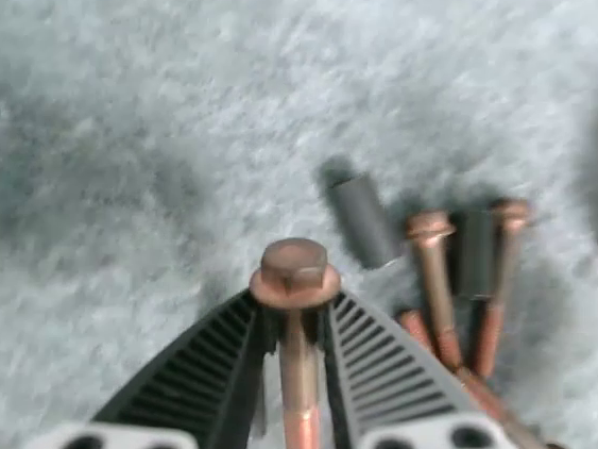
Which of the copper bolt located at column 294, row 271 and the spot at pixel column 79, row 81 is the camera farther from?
spot at pixel column 79, row 81

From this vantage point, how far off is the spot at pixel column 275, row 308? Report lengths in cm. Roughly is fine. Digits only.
11

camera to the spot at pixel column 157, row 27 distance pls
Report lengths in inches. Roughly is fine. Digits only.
7

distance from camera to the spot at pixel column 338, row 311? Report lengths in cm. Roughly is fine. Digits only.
11

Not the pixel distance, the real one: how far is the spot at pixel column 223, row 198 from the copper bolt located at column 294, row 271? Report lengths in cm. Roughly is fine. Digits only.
7

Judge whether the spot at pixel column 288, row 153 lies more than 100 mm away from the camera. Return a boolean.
true

